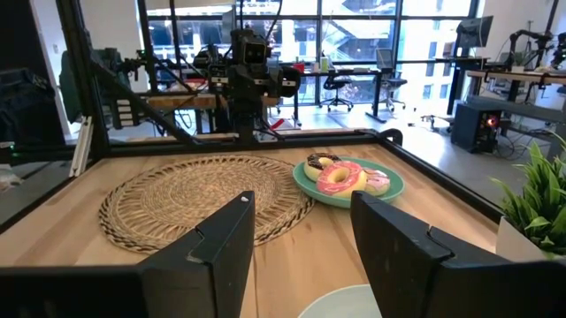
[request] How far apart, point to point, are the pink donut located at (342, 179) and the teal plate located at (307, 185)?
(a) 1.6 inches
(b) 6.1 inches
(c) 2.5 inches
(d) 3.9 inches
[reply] c
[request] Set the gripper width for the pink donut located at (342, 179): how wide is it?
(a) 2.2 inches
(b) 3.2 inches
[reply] b
